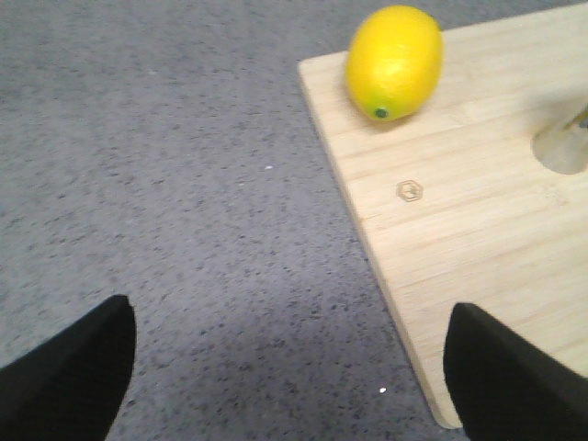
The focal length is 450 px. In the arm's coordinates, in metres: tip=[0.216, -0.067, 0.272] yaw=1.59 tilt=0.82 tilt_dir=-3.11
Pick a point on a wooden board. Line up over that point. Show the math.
Wooden board: at (492, 236)
Going straight down, the gripper lands at: (286, 387)
Gap right in the picture ≈ 0.131 m
Gap up in the picture ≈ 0.093 m
Picture right, in the arm's axes = (cos(yaw), sin(yaw)) = (cos(1.59), sin(1.59)) = (-0.019, 1.000)
Picture up, in the arm's axes = (-sin(yaw), cos(yaw)) = (-1.000, -0.019)
Move = gap right * picture right + gap up * picture up = 0.131 * (-0.019, 1.000) + 0.093 * (-1.000, -0.019) = (-0.095, 0.129) m
Target = tip + move = (0.216, -0.067) + (-0.095, 0.129) = (0.121, 0.062) m
Length of the move = sqrt((-0.095)^2 + 0.129^2) = 0.160 m
Lined up before the move (within 0.02 m)? 0.160 >= 0.02, so no
